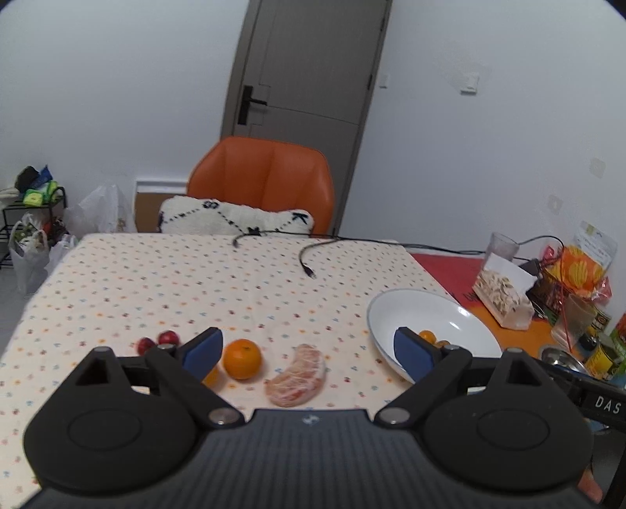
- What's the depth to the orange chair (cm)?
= 93.2
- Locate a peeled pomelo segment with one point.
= (298, 376)
